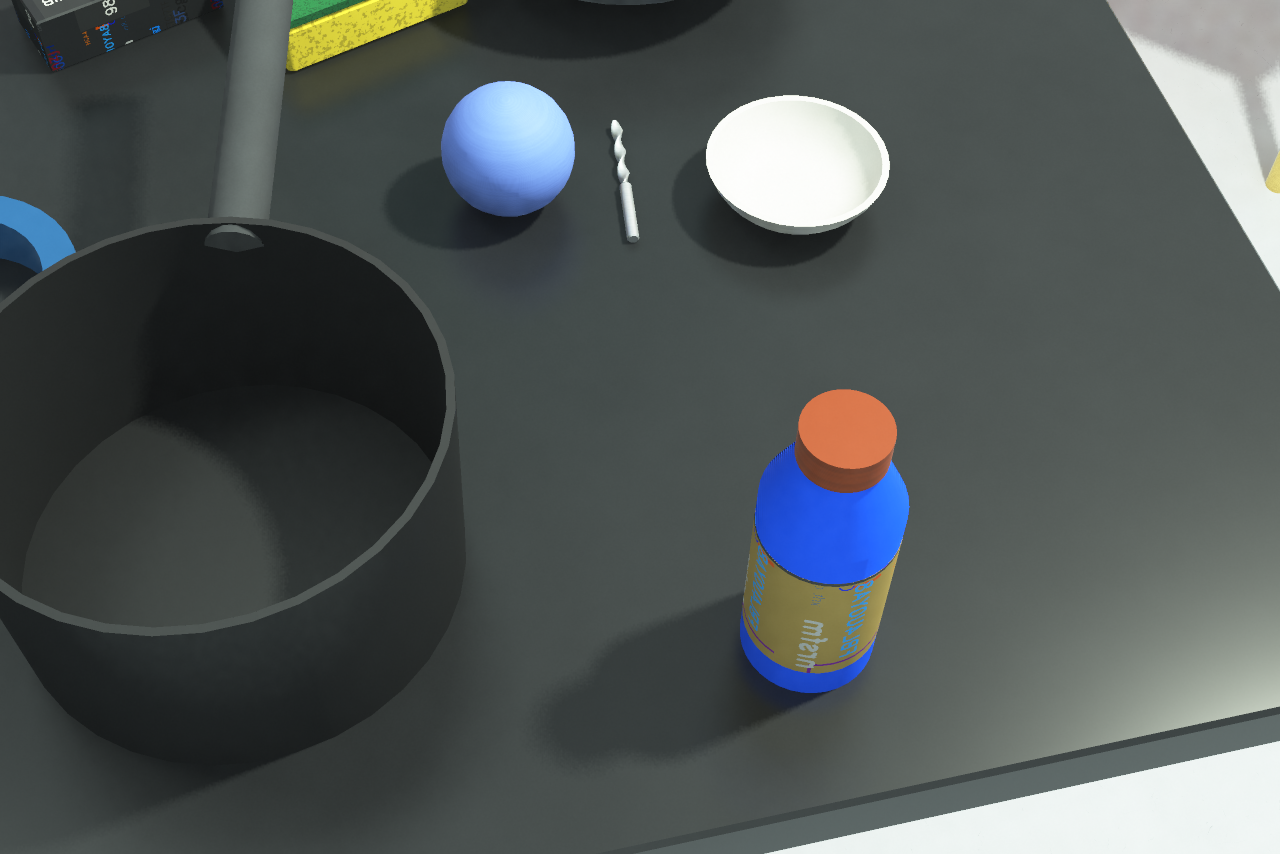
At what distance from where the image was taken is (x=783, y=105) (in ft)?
2.46

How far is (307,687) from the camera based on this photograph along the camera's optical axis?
55.3 cm

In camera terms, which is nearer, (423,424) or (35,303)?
(35,303)

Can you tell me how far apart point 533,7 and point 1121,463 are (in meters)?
0.36

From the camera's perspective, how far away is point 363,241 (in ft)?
2.38

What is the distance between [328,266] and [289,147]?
0.557ft

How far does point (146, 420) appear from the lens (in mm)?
662

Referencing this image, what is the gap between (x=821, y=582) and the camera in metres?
0.54

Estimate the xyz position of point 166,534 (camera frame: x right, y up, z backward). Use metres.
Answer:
(-0.177, -0.040, -0.631)

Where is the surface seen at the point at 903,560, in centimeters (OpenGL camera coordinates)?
(9.9, -5.0, -63.6)

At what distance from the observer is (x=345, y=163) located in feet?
2.47

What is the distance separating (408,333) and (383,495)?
0.242ft

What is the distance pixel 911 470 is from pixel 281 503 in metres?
0.24

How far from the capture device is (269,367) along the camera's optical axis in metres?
0.67

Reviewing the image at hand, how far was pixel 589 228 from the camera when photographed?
0.73 m

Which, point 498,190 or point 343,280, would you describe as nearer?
point 343,280

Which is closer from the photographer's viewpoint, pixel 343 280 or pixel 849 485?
pixel 849 485
